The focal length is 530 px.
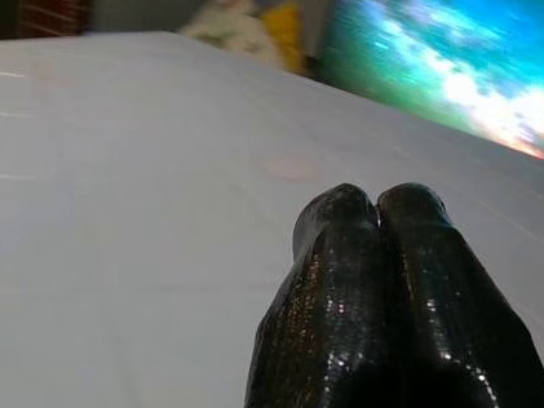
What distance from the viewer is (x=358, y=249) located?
0.070m

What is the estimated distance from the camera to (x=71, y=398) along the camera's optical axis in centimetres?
20.1

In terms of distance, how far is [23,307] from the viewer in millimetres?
238

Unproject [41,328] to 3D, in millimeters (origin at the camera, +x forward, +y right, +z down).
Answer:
(230, -95, 51)

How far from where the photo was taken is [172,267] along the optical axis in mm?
284

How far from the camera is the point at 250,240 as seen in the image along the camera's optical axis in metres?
0.325

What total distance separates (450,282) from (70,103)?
475 mm

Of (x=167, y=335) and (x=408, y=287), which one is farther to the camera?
(x=167, y=335)

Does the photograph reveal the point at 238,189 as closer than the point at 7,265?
No

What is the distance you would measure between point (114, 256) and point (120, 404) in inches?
3.87

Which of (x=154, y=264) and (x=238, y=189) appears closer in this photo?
(x=154, y=264)

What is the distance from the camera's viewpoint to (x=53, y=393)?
0.202m

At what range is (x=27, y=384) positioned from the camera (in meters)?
0.203

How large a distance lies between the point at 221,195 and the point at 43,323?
16.4cm

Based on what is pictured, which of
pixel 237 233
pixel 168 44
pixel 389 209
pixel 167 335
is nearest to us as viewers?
pixel 389 209

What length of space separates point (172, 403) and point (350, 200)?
0.149m

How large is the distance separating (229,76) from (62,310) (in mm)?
558

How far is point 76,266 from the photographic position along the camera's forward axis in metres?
0.271

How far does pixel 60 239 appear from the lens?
0.289 m

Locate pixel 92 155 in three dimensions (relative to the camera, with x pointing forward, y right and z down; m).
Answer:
(0.392, -0.129, -0.035)

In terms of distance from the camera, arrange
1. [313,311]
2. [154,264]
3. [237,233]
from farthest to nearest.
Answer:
[237,233] → [154,264] → [313,311]

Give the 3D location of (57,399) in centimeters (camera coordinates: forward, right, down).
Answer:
(20.0, -7.6, 7.0)

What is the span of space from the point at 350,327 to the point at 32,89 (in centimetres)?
50.8
